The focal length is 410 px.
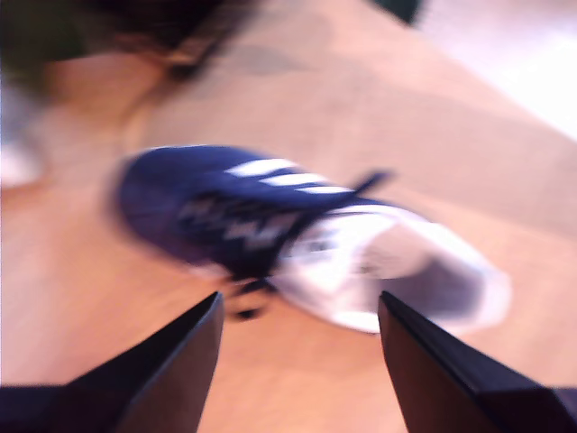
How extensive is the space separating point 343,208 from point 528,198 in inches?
7.18

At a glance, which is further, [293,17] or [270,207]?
[293,17]

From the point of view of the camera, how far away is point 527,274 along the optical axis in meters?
0.321

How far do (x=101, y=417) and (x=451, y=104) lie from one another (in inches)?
13.56

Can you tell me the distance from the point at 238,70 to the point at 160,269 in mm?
176

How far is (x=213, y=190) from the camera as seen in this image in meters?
0.262

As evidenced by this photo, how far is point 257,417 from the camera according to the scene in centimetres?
30.5

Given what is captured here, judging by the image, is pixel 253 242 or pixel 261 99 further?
pixel 261 99

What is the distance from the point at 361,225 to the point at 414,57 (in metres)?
0.188

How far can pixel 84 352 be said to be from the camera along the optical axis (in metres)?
0.310

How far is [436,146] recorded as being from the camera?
0.337m

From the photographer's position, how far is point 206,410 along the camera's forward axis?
0.304 metres

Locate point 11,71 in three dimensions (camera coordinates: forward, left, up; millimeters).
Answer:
(300, 207, 106)

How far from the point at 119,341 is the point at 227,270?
0.122 meters

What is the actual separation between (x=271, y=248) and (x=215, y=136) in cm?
14.0

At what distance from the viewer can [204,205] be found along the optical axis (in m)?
0.262

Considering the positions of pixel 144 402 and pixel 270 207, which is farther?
pixel 270 207

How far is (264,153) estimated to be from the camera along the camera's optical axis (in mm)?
335

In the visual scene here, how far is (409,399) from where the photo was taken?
0.106 meters

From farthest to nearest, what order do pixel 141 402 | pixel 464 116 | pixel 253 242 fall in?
1. pixel 464 116
2. pixel 253 242
3. pixel 141 402

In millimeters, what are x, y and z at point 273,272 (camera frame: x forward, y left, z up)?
(239, 12, -33)

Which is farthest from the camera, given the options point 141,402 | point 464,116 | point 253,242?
point 464,116

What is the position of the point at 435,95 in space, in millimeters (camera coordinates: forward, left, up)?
(344, -118, 101)
